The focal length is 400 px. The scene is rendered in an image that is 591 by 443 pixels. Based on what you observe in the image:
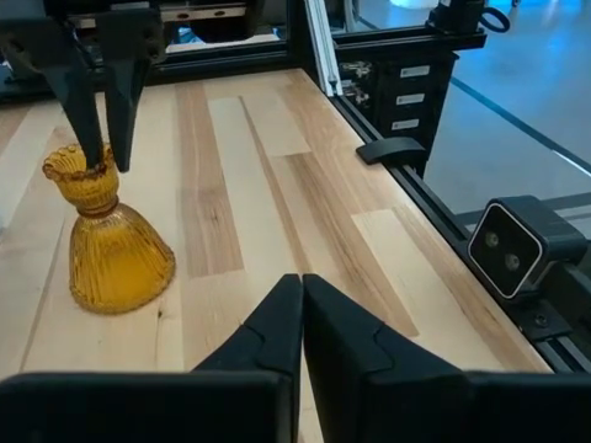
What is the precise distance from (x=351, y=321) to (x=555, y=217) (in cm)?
21.1

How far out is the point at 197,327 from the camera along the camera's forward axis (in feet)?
0.820

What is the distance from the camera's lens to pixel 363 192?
14.47 inches

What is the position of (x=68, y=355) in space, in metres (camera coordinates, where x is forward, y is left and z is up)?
(0.232, 0.139, -0.082)

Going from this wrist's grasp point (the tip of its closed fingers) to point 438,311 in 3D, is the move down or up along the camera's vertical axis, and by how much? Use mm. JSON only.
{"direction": "down", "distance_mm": 38}

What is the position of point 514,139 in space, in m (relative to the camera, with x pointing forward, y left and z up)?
(2.417, -1.268, 0.477)

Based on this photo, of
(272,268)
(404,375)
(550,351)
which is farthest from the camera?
(272,268)

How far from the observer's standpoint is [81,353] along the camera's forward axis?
23.3 cm

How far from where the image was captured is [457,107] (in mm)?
2791

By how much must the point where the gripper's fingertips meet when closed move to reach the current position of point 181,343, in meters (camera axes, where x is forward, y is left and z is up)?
(0.131, 0.072, -0.056)

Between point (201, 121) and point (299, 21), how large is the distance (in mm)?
226

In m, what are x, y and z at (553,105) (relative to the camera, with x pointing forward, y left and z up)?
(2.783, -1.715, 0.776)

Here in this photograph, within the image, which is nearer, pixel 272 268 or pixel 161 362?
pixel 161 362

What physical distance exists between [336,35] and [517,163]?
6.274ft

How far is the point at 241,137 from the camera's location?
0.454 metres

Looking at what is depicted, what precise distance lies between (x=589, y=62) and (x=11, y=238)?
4248mm

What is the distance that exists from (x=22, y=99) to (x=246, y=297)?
1.621 ft

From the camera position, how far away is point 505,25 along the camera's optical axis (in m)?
0.678

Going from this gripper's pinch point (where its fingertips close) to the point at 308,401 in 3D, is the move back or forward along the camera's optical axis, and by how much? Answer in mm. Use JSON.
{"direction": "forward", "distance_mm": 104}

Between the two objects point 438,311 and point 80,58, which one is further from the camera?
point 438,311

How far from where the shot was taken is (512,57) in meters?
3.576

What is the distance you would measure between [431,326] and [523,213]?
8.5 cm

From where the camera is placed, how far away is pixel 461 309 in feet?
0.860

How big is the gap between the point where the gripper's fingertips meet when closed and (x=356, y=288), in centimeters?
17.3

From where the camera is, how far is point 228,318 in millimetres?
256

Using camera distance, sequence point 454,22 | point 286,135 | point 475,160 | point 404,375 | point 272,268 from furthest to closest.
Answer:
point 475,160 → point 454,22 → point 286,135 → point 272,268 → point 404,375

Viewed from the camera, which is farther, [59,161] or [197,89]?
[197,89]
